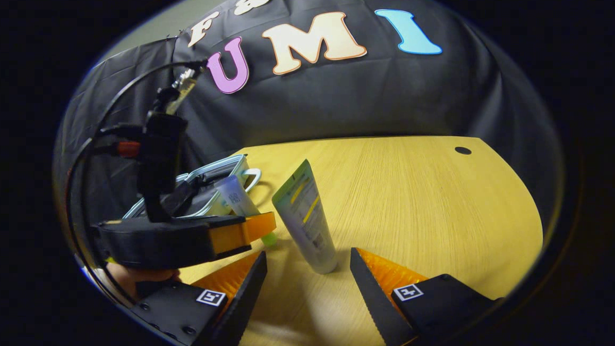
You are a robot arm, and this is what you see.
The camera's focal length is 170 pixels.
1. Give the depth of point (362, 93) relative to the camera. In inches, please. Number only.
21.5
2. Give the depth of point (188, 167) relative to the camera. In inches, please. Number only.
41.1
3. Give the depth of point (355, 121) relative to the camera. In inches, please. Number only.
24.3
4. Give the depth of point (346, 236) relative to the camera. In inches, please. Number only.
10.0
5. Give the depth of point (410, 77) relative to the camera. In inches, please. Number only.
17.4
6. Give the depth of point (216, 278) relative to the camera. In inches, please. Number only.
3.4
